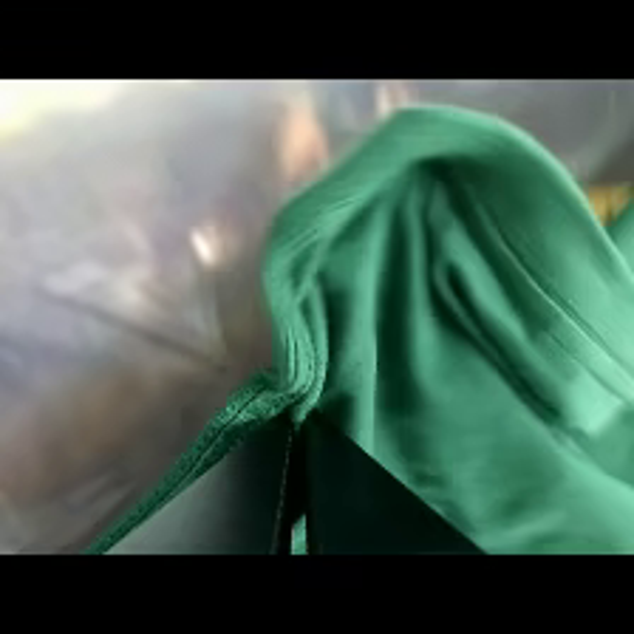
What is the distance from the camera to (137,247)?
0.505ft

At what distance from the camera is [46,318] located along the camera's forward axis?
149 mm

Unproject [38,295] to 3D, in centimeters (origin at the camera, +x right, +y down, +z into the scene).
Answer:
(-5.6, -0.7, 14.7)

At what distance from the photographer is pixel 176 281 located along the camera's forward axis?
16.0 cm

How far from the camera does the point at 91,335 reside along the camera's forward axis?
154 mm

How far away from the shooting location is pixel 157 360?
0.162 meters

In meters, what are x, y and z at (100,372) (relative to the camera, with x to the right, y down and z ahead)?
(-0.045, 0.010, 0.156)

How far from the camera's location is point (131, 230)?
15.3 cm

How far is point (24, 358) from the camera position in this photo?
0.148m

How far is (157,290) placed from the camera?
0.518 ft

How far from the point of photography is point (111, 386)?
15.8 centimetres

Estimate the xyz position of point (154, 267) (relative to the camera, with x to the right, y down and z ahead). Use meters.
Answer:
(-0.033, -0.014, 0.157)
